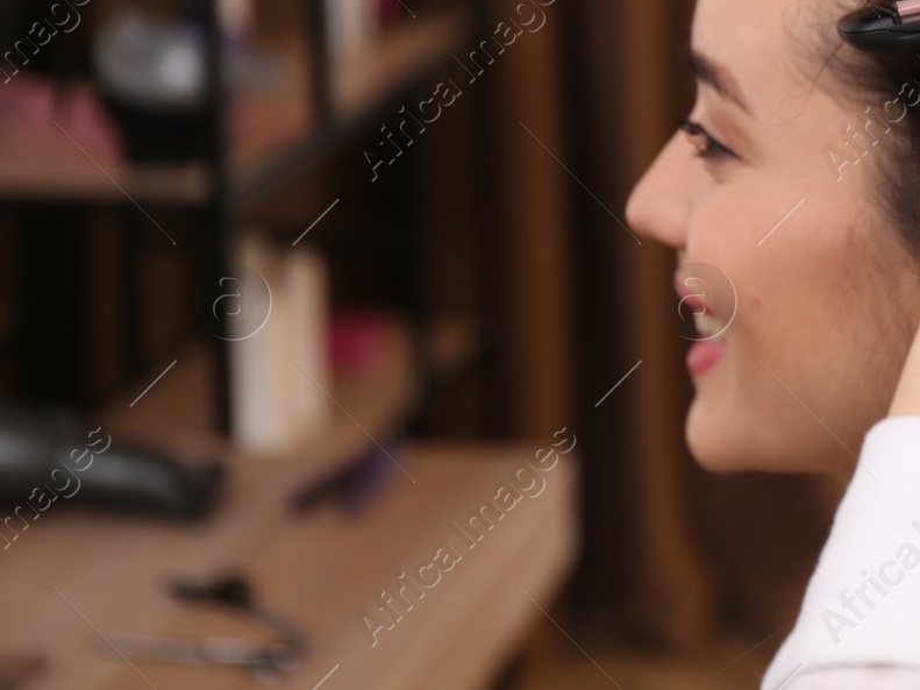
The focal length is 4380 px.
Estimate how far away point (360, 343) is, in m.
2.247
